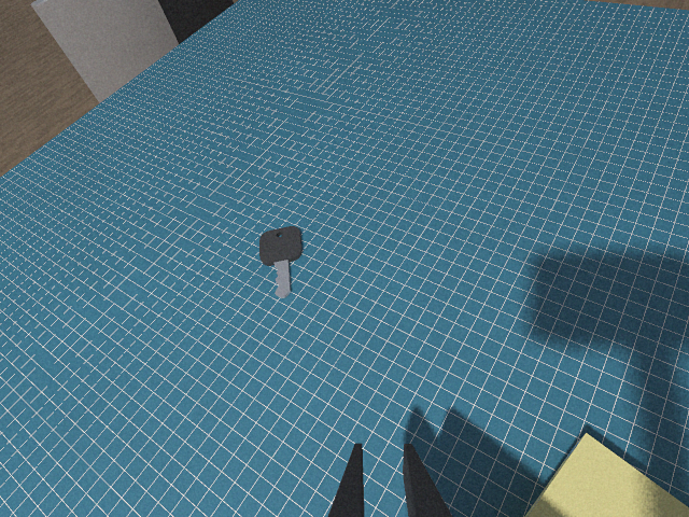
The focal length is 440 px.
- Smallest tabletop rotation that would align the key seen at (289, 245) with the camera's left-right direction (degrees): 83
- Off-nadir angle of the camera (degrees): 38
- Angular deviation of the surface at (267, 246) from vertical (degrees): 90
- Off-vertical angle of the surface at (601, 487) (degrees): 90
